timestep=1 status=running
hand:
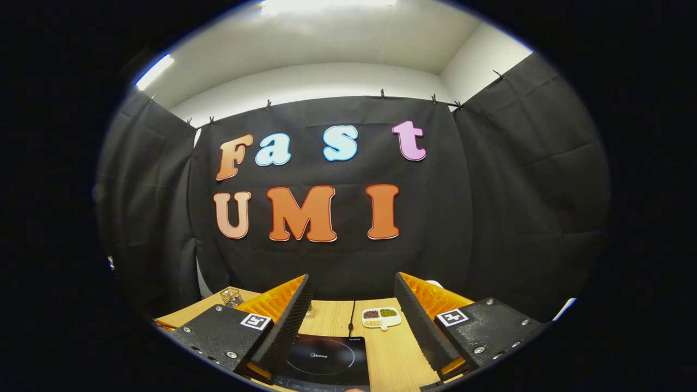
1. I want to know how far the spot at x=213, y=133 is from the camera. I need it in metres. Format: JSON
{"value_m": 1.052}
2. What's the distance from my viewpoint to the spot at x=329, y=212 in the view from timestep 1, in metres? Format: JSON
{"value_m": 0.909}
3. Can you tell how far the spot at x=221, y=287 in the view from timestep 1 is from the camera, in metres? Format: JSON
{"value_m": 0.841}
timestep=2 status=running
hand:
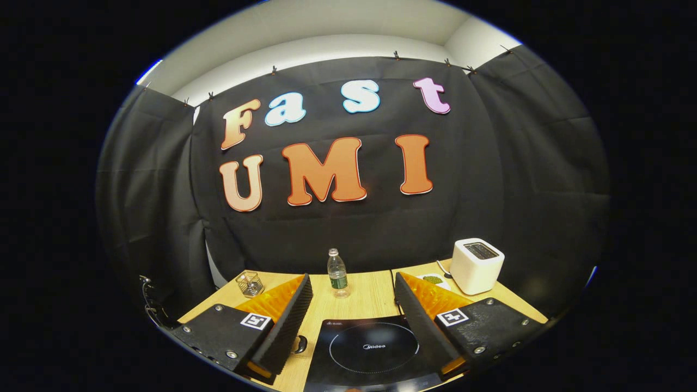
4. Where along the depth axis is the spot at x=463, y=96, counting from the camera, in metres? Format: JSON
{"value_m": 0.715}
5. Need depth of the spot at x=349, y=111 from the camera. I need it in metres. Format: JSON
{"value_m": 0.774}
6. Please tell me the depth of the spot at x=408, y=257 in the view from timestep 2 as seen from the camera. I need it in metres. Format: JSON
{"value_m": 0.809}
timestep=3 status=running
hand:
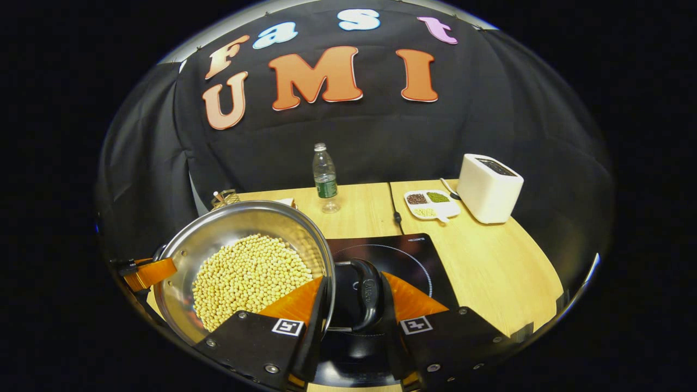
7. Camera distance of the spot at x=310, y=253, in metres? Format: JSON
{"value_m": 0.202}
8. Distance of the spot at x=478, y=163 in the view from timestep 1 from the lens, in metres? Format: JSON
{"value_m": 0.857}
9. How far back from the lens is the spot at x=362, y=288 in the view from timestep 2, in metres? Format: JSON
{"value_m": 0.634}
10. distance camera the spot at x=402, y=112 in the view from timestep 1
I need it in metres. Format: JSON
{"value_m": 1.031}
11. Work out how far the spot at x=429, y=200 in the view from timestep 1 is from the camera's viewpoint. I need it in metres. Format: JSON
{"value_m": 0.909}
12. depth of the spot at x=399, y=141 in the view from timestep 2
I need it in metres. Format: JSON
{"value_m": 0.772}
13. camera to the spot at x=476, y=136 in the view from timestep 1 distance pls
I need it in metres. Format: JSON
{"value_m": 0.868}
